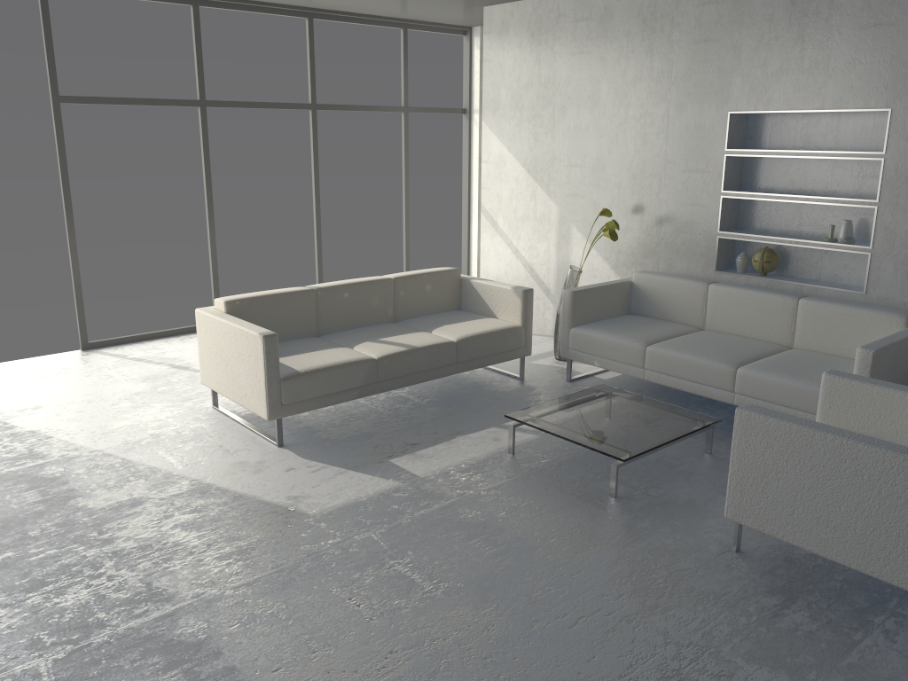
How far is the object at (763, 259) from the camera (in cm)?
486.8
